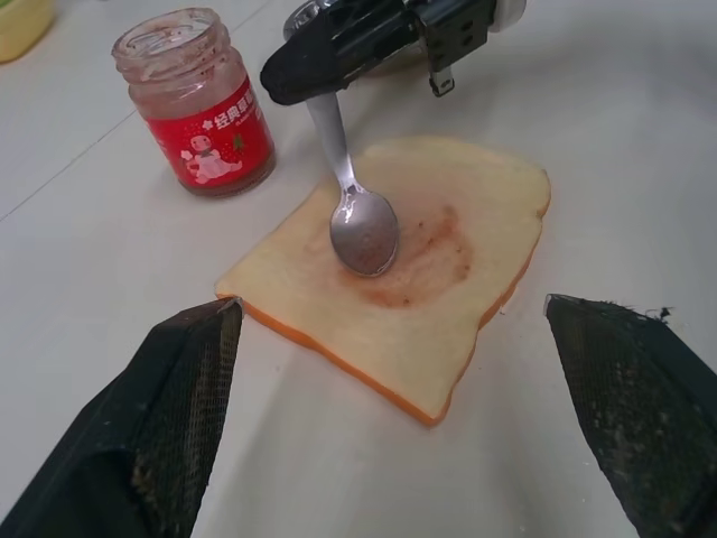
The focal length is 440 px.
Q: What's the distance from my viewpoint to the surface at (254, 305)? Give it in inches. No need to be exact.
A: 7 in or so.
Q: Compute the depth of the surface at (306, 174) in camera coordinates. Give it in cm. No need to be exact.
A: 26 cm.
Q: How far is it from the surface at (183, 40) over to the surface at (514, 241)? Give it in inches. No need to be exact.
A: Approximately 7 in.
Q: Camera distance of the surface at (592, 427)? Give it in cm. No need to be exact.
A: Its depth is about 8 cm.
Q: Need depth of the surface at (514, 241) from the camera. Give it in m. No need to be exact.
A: I'd say 0.19 m.
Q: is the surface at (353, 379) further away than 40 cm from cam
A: no
